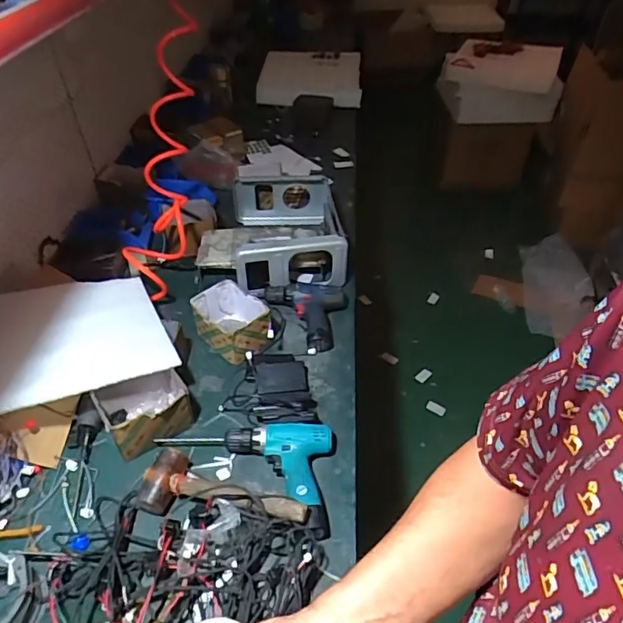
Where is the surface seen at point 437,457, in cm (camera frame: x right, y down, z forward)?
(43.4, 50.3, 171.9)

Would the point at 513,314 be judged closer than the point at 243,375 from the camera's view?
No

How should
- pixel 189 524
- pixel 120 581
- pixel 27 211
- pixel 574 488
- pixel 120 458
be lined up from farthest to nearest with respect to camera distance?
pixel 27 211 → pixel 120 458 → pixel 189 524 → pixel 120 581 → pixel 574 488

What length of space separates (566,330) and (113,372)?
1.93m

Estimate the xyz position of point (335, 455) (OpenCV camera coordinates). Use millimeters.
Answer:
(43, 259, 895)

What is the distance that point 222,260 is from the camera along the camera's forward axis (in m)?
1.21

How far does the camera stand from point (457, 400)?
1917 mm

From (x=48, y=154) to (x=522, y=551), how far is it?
3.985 feet

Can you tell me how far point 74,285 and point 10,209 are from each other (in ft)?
0.74

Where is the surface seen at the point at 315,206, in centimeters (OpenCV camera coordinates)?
(1.2, -30.8, 146.6)

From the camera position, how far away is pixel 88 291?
39.62 inches

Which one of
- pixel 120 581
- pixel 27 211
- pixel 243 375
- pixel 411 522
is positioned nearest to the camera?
pixel 411 522

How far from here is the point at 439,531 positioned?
0.41 metres

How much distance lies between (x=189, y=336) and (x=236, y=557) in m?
0.54

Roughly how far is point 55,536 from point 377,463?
1.13m

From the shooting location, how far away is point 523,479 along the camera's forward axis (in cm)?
40.8

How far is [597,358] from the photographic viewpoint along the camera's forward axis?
288 mm

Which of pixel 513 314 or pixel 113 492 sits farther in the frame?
pixel 513 314

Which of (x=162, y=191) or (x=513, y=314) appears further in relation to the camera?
(x=513, y=314)

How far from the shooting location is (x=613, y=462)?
24.7 centimetres

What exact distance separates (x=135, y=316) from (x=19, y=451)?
0.984ft

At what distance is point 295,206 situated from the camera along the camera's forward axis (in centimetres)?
149.3

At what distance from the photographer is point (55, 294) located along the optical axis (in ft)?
3.21
